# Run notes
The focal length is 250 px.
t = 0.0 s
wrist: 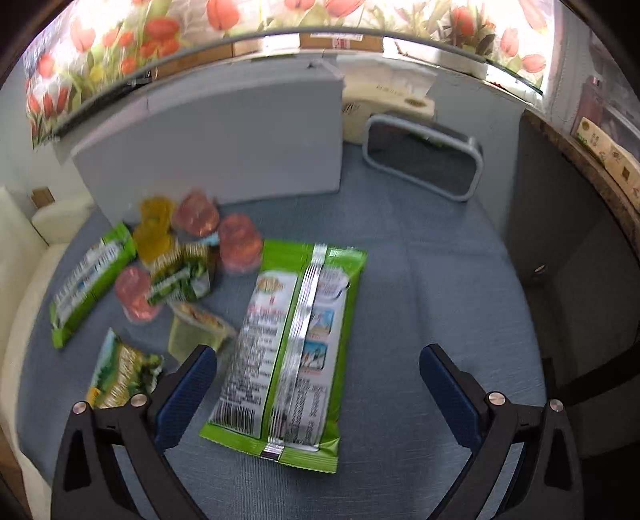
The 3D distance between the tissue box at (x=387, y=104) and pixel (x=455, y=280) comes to 22.3cm.
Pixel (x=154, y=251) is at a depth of 19.0cm.
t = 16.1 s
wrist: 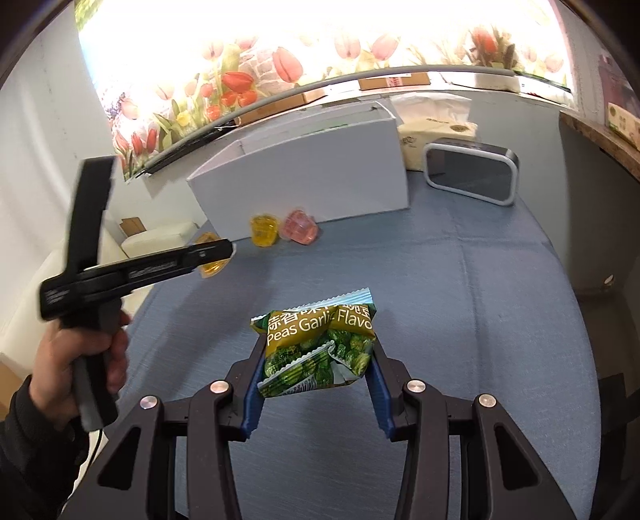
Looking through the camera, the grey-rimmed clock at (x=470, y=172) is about 25.1cm away.
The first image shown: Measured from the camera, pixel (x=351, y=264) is 17.2cm away.
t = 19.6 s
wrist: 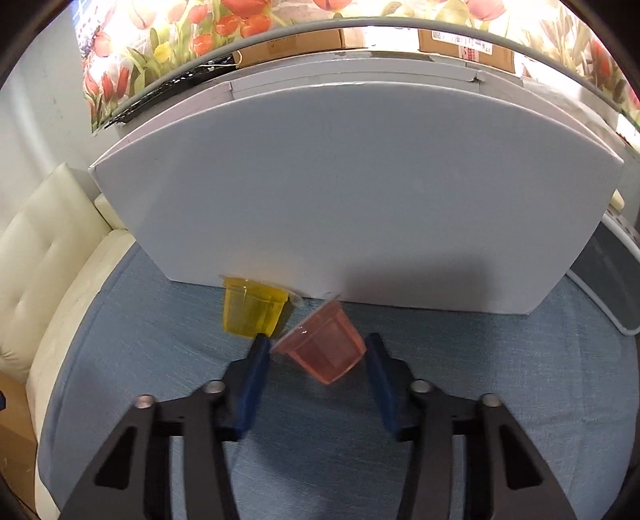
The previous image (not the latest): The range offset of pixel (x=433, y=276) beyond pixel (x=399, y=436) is 14.4cm.
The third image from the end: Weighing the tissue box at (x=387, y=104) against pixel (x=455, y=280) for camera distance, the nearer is pixel (x=455, y=280).
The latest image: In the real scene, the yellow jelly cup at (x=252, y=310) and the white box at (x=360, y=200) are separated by 8.5cm, point to point.
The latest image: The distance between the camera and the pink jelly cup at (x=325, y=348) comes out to 10.9cm.
